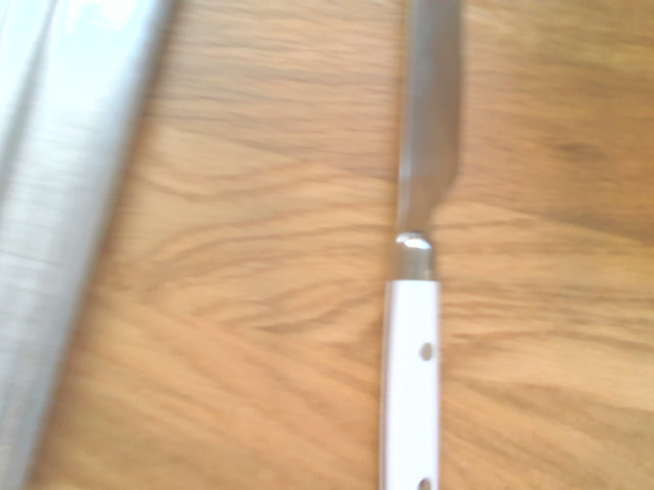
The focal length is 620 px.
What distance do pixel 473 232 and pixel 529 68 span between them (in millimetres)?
52

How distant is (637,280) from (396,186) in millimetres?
76

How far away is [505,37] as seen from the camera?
0.184m

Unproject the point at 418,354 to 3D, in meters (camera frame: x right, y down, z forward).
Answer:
(0.024, 0.029, 0.165)

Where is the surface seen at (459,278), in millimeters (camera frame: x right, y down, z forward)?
(38, 9, 178)

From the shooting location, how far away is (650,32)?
0.188 metres

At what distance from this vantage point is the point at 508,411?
0.579 feet

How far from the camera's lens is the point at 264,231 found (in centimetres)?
17.3

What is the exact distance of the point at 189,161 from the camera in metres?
0.172

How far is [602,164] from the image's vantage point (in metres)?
0.184

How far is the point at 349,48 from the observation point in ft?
0.587

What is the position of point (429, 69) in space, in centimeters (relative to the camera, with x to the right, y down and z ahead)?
(3.0, -5.1, 18.0)

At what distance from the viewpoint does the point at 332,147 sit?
177mm

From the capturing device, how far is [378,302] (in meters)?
0.176

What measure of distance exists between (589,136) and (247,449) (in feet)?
0.437

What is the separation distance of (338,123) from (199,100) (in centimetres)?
3.9

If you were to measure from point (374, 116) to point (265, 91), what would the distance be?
3.2 centimetres

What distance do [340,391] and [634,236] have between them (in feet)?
0.320
